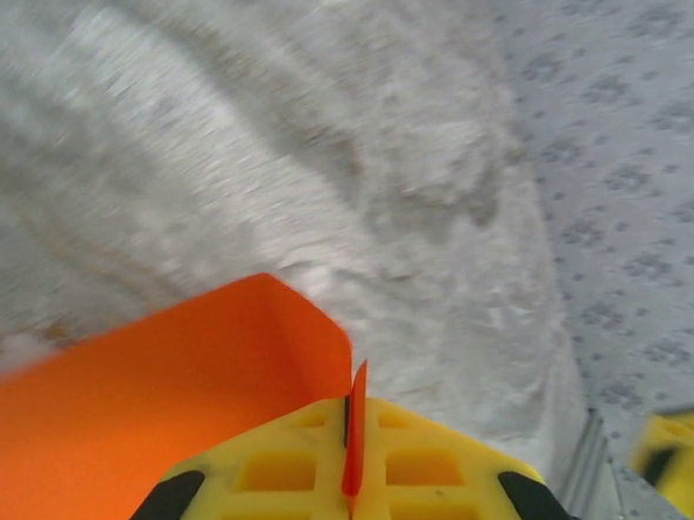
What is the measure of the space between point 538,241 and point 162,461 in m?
0.508

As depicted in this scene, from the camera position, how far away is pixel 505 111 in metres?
0.548

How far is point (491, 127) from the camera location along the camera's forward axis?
0.498 m

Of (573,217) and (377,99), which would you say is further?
(573,217)

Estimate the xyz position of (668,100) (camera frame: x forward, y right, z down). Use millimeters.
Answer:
(541, 385, -190)

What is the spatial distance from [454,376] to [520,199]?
11.02 inches

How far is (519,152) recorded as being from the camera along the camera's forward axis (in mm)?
562

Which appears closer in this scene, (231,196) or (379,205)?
(231,196)

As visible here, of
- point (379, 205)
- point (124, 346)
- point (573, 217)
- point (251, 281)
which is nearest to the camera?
point (124, 346)

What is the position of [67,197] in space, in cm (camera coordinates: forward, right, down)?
(15.0, -9.3, -2.1)

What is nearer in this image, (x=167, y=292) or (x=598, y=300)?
(x=167, y=292)

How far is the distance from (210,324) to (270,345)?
30 mm

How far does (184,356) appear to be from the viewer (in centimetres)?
17.1

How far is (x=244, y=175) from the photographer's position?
212 mm

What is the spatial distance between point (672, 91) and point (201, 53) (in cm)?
57.3

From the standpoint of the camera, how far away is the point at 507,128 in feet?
1.784

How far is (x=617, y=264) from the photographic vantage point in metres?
0.605

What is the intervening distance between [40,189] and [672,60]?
2.147 ft

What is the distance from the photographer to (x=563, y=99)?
60.6 cm

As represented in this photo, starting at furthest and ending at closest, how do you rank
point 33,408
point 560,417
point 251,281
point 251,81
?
point 560,417, point 251,81, point 251,281, point 33,408

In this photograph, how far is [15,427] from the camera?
12.9cm

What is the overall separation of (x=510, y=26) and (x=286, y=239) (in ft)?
1.876

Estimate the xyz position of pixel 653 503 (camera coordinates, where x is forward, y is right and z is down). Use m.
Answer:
(0.631, 0.422, 0.335)
